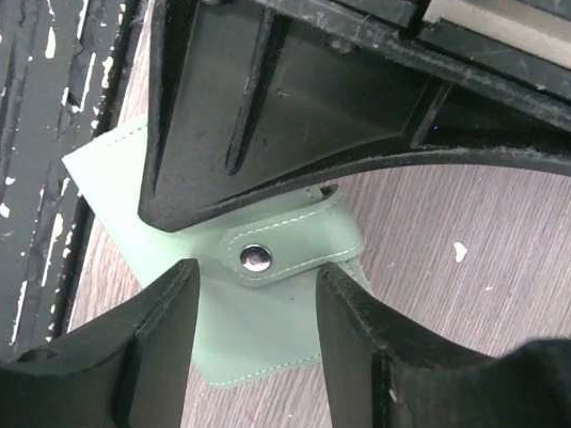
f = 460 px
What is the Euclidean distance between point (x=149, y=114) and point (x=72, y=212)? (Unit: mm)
145 millimeters
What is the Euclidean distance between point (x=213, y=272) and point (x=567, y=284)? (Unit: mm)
208 millimeters
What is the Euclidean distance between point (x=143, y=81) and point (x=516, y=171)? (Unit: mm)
196 millimeters
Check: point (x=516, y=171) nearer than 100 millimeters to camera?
nope
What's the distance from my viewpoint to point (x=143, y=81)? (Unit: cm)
22.6 centimeters
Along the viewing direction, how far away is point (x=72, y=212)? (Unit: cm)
23.6 centimeters
